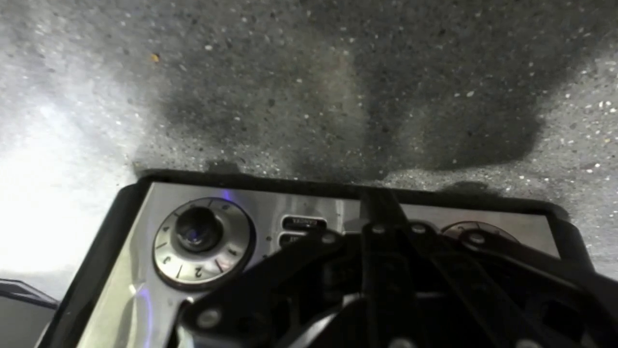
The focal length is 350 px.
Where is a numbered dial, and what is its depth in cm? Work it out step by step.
Position in the image: (203, 241)
Edges: (155, 241), (250, 241)
Size in pixels = 250 - 155 = 95 px
Actual size ≈ 4.8 cm
Distance = focal length × actual size / size in pixels = 350 × 4.8 / 95 = 17.7 cm
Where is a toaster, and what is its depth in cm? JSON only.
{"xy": [271, 208], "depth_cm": 20.0}
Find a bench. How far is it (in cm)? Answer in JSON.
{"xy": [300, 96], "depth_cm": 16.2}
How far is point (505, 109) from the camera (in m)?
0.159
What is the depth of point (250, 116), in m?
0.175
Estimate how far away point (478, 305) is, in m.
0.083
